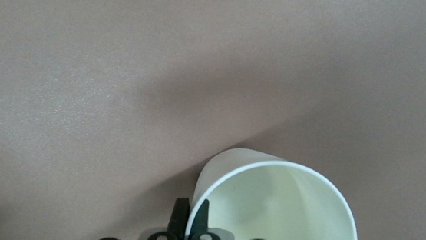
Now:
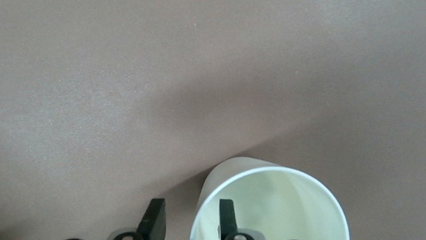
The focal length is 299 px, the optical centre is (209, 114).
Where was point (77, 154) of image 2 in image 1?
[57, 134]
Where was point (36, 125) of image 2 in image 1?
[11, 103]
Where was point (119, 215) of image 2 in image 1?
[103, 199]
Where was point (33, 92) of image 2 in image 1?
[7, 68]
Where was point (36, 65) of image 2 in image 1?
[9, 38]
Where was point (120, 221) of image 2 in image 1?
[104, 206]
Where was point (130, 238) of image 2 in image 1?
on the gripper
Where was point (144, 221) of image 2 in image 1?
on the gripper
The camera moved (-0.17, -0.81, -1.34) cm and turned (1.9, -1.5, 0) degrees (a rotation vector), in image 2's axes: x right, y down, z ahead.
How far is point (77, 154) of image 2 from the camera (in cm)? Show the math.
Same point in image 1: (57, 134)
Lens distortion: small
Corrected for the turn = (57, 134) rotated by (-1.9, 1.5, 0) degrees = (66, 144)
Disparity in x = 66 - 77 = -11 px
Pixels from centre = 66 - 209 = -143 px
Depth = (focal length * move right - pixels from centre * move ahead) / disparity = (299 * (-0.17) - (-143) * (-1.34)) / (-11) = (-50.83 - 191.62) / (-11) = -242.45 / (-11) = 22.0 cm
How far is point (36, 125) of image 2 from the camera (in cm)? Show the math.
Same point in image 1: (11, 103)
Lens distortion: small
Corrected for the turn = (11, 103) rotated by (-1.9, 1.5, 0) degrees = (22, 113)
Disparity in x = 22 - 36 = -14 px
Pixels from centre = 22 - 209 = -187 px
Depth = (focal length * move right - pixels from centre * move ahead) / disparity = (299 * (-0.17) - (-187) * (-1.34)) / (-14) = (-50.83 - 250.58) / (-14) = -301.41 / (-14) = 21.5 cm
